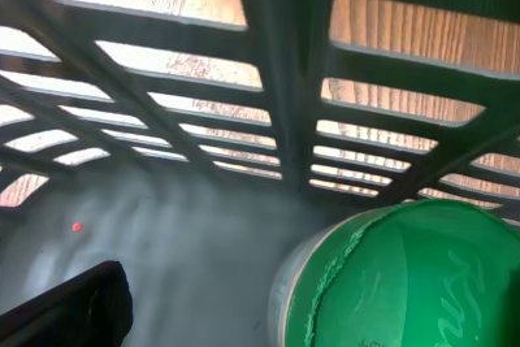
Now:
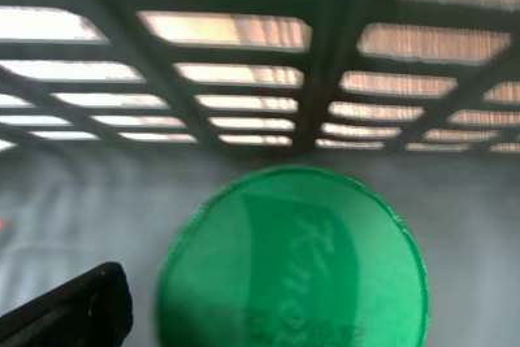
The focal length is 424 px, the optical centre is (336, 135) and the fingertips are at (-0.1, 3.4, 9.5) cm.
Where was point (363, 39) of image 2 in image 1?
out of view
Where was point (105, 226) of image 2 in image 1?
[179, 244]
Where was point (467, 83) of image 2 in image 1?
out of view
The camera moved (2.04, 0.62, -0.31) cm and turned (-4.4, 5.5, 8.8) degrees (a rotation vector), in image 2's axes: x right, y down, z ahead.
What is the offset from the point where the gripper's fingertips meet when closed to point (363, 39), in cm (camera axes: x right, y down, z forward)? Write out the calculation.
In image 1: out of view, so can't triangulate
Depth ~ 7.8 cm
Right of the camera = (x - centre x) * depth / focal length = (363 - 336) * 7.8 / 424 = 0.5 cm
Down from the camera = (y - centre y) * depth / focal length = (39 - 135) * 7.8 / 424 = -1.8 cm
From the fingertips = (right, down, depth) - fingertips = (0.5, -1.8, 7.8) - (-0.1, 3.4, 9.5) = (0.6, -5.2, -1.7) cm
Between the fingers? no
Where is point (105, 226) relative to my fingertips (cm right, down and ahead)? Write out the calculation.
In image 1: (179, 244)
Lens distortion: small
Without the rotation = (179, 244) rotated by (4.4, -5.5, -8.8) degrees = (151, 240)
Disparity in x = 151 - 105 = 46 px
Pixels from centre = 151 - 336 = -185 px
Depth = (focal length * move right - pixels from centre * move ahead) / disparity = (424 * 2.04 - (-185) * (-0.31)) / 46 = (864.96 - 57.35) / 46 = 807.61 / 46 = 17.6 cm
Right of the camera = (x - centre x) * depth / focal length = (105 - 336) * 17.6 / 424 = -9.6 cm
Down from the camera = (y - centre y) * depth / focal length = (226 - 135) * 17.6 / 424 = 3.8 cm
From the fingertips = (right, down, depth) - fingertips = (-9.6, 3.8, 17.6) - (-0.1, 3.4, 9.5) = (-9.5, 0.4, 8.1) cm
Between the fingers? no
